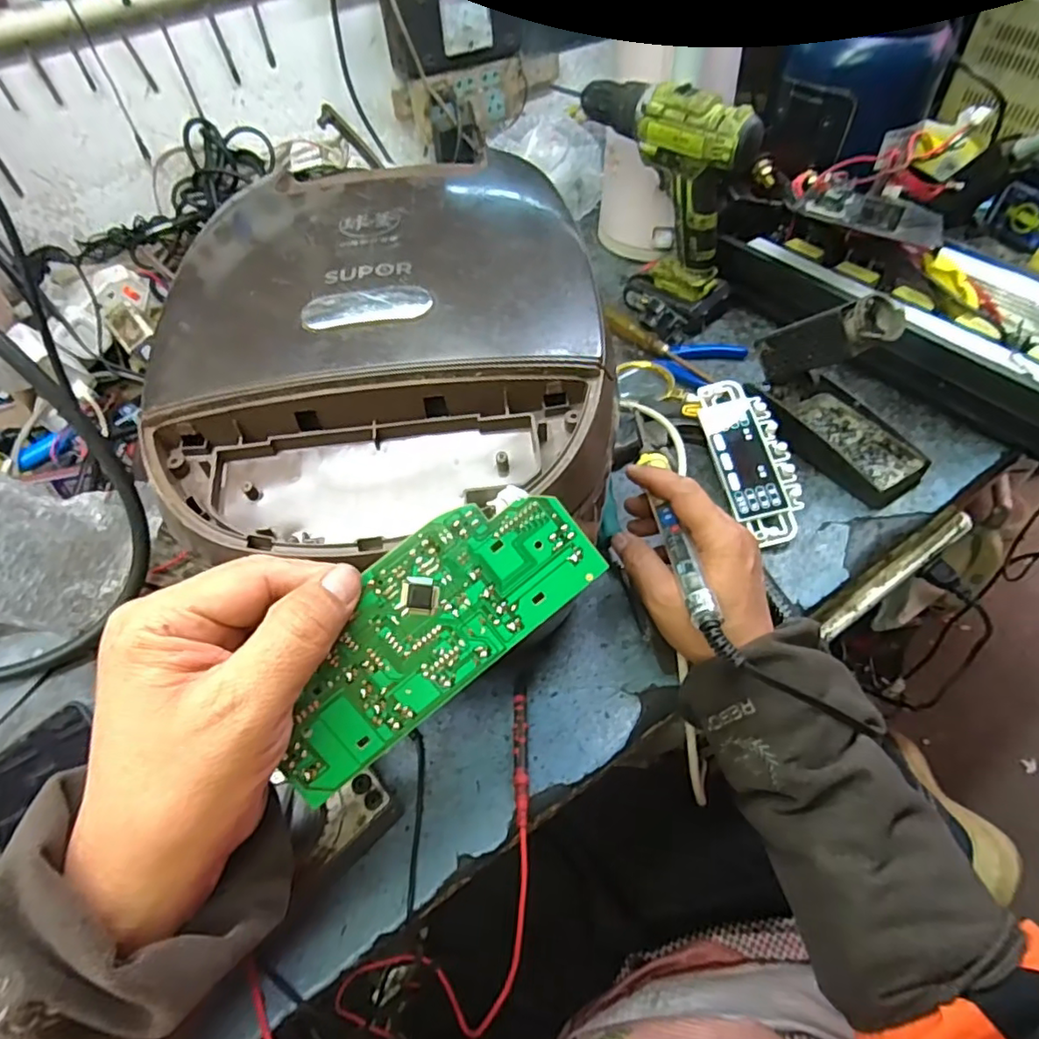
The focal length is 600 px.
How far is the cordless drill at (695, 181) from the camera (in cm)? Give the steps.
Endpoints: (631, 80), (689, 335)
True size ≈ 28.3 cm
Size in the image = √((689 - 631)² + (335 - 80)²) = 262 px
Depth = focal length · true size / size in the image = 600 · 28.3 / 262 = 64.8 cm
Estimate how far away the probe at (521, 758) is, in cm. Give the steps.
Endpoints: (520, 685), (520, 832)
True size ≈ 9.8 cm
Size in the image = 832 - 685 = 147 px
Depth = focal length · true size / size in the image = 600 · 9.8 / 147 = 40.0 cm
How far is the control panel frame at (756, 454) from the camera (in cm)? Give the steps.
Endpoints: (722, 381), (784, 545)
True size ≈ 15.1 cm
Size in the image = √((784 - 722)² + (545 - 381)²) = 175 px
Depth = focal length · true size / size in the image = 600 · 15.1 / 175 = 51.8 cm
